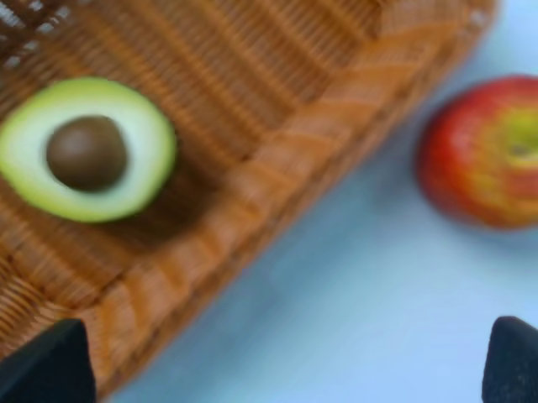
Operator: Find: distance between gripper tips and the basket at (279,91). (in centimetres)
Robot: 19.3cm
